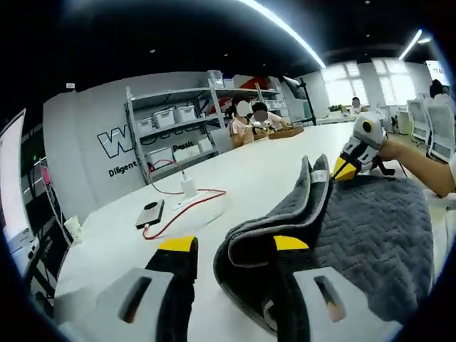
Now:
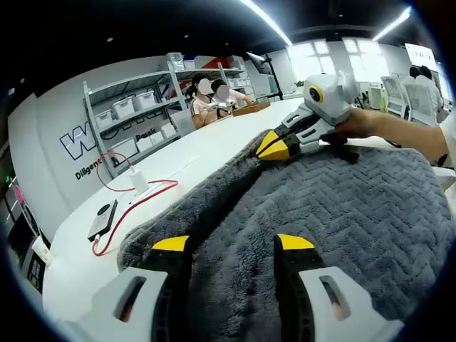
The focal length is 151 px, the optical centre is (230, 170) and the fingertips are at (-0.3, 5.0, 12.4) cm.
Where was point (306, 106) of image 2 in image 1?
[355, 137]
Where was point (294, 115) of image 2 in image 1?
[349, 144]
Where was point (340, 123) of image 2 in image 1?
[380, 148]
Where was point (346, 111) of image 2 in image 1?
[382, 139]
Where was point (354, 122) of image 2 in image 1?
[385, 149]
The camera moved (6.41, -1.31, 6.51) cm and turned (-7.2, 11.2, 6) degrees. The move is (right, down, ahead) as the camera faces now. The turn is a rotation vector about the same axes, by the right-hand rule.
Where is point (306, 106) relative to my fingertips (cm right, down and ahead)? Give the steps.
Same point in image 1: (355, 137)
Lens distortion: too large to triangulate
Depth by eye ≈ 20.9 cm
Right of the camera ≈ 12.5 cm
Down from the camera ≈ -10.5 cm
Offset = (right, down, depth) - fingertips = (12.5, -10.5, 20.9) - (-0.3, 5.0, 12.4) = (12.8, -15.5, 8.5) cm
Would closing now pinch that exact spot? no
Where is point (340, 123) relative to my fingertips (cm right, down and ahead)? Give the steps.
Same point in image 1: (380, 148)
Lens distortion: too large to triangulate
Depth by eye ≈ 17.8 cm
Right of the camera ≈ 16.9 cm
Down from the camera ≈ -7.2 cm
Offset = (right, down, depth) - fingertips = (16.9, -7.2, 17.8) - (-0.3, 5.0, 12.4) = (17.2, -12.2, 5.4) cm
Would closing now pinch that exact spot? no
